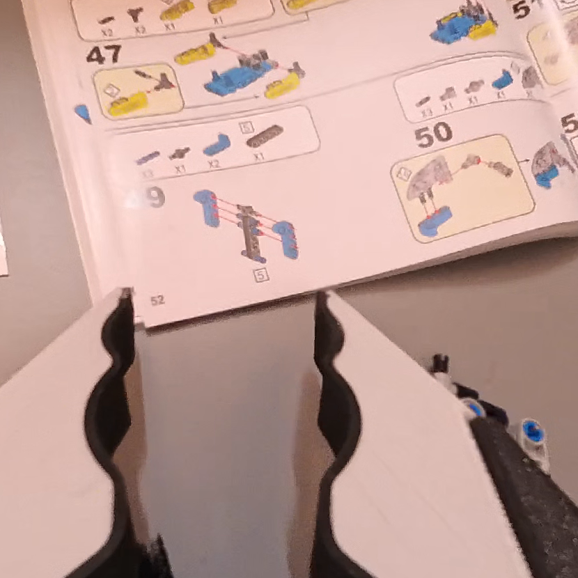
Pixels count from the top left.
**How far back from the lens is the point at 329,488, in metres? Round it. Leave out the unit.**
0.08

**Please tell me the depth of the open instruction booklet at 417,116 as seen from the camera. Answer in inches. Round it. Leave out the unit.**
8

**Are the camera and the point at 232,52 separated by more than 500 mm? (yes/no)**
No.

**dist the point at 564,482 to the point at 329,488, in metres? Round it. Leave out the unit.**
0.15

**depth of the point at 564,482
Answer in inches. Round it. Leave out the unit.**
8

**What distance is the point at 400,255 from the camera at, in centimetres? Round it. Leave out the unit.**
19

